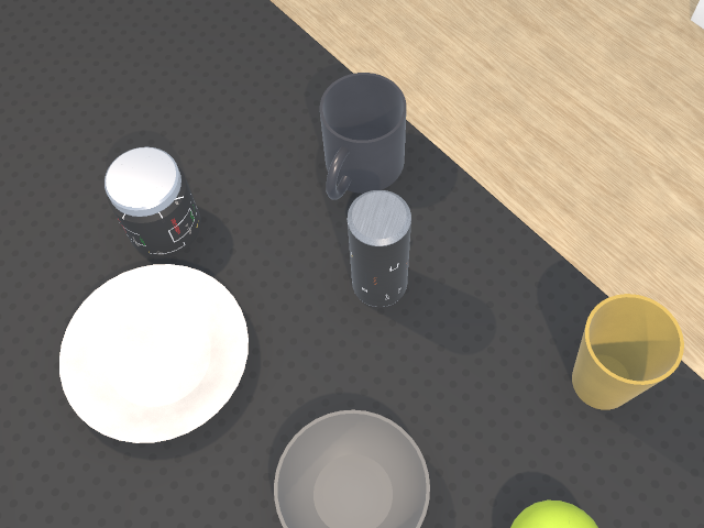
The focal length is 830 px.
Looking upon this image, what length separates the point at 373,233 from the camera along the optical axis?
2.212ft

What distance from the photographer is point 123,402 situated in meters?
0.75

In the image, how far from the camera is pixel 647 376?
0.70 m

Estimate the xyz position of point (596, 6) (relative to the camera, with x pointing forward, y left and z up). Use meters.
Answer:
(1.820, -0.537, 0.566)

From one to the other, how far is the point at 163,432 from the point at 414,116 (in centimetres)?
112.0

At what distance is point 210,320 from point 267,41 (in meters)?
0.35

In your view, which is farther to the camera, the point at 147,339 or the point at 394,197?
the point at 147,339

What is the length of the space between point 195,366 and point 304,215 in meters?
0.19

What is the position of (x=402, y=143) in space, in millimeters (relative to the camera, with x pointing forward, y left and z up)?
(808, -49, 117)

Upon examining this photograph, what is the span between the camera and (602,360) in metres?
0.76

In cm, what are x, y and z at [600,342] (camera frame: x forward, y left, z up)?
(73.7, -22.1, -7.0)

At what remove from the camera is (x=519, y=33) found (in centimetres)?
179.3

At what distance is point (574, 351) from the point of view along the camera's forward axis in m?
0.77

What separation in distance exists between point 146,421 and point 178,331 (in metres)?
0.09

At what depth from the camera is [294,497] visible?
2.289 ft

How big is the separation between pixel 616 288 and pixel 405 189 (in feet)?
2.65

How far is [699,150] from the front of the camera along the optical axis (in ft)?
5.40

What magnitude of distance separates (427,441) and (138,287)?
309 mm

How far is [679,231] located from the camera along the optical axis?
1.57 m
